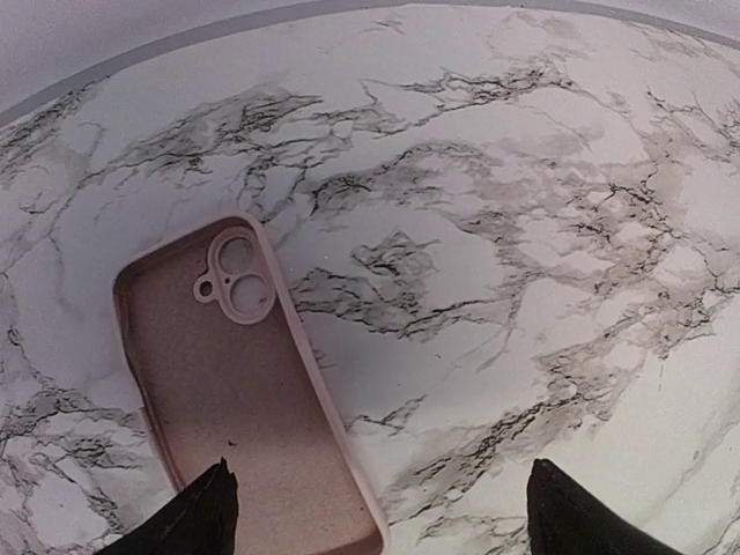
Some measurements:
what is distance of the pink phone case at pixel x=231, y=382 to the camera
I need it in inches. 5.7
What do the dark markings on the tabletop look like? Irregular, branching grey veins
Is the separation between the spot at pixel x=619, y=420 and the camera under 8.4 inches? Yes or no? yes
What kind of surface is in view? It is a white, marble-look tabletop with a curved edge.
Looking at this photo, what's the depth of the spot at pixel x=192, y=21 in inches? 7.3
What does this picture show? An empty pink phone case lies open side up on a light surface, with two dark gripper fingertips at the bottom edge of the view.
Find the depth of the spot at pixel x=489, y=127. I need it in inches. 6.8
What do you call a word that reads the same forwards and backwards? A palindrome
